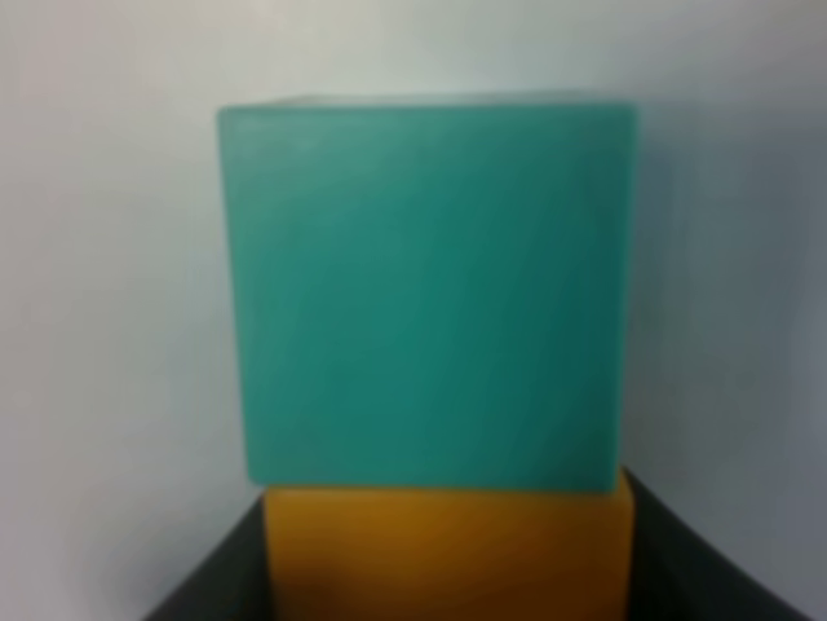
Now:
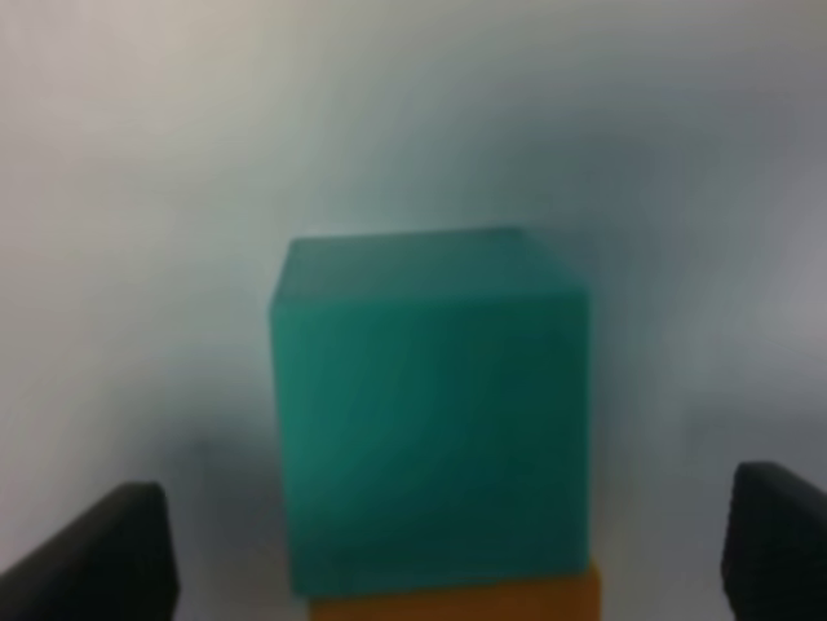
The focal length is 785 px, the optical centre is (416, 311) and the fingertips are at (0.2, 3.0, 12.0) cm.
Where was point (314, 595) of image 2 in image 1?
[270, 482]
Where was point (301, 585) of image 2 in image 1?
[255, 465]
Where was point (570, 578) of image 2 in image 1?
[593, 498]
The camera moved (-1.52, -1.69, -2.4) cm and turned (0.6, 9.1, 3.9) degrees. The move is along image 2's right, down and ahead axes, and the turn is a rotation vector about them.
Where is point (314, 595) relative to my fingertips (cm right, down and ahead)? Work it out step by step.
Match in image 1: (270, 482)
Lens distortion: small
Without the rotation = (270, 482) rotated by (-0.6, -9.1, -3.9) degrees = (149, 512)
Parallax in x = 149 - 314 = -165 px
Pixels from centre = 149 - 416 = -267 px
Depth = (focal length * move right - pixels from centre * move ahead) / parallax = (785 * (-1.52) - (-267) * (-2.4)) / (-165) = (-1193.2 - 640.8) / (-165) = -1834 / (-165) = 11.1 cm
Right of the camera = (x - centre x) * depth / focal length = (314 - 416) * 11.1 / 785 = -1.4 cm
Down from the camera = (y - centre y) * depth / focal length = (595 - 311) * 11.1 / 785 = 4.0 cm
Offset = (right, down, depth) - fingertips = (-1.4, 4.0, 11.1) - (0.2, 3.0, 12.0) = (-1.6, 1.0, -0.9) cm
Would the fingertips close on that exact spot? yes
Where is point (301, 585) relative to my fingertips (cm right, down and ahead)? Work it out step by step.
Match in image 1: (255, 465)
Lens distortion: small
Without the rotation = (255, 465) rotated by (-0.6, -9.1, -3.9) degrees = (131, 496)
Parallax in x = 131 - 301 = -170 px
Pixels from centre = 131 - 416 = -285 px
Depth = (focal length * move right - pixels from centre * move ahead) / parallax = (785 * (-1.52) - (-285) * (-2.4)) / (-170) = (-1193.2 - 684) / (-170) = -1877.2 / (-170) = 11.0 cm
Right of the camera = (x - centre x) * depth / focal length = (301 - 416) * 11.0 / 785 = -1.6 cm
Down from the camera = (y - centre y) * depth / focal length = (585 - 311) * 11.0 / 785 = 3.8 cm
Offset = (right, down, depth) - fingertips = (-1.6, 3.8, 11.0) - (0.2, 3.0, 12.0) = (-1.8, 0.8, -1.0) cm
Would the fingertips close on that exact spot? yes
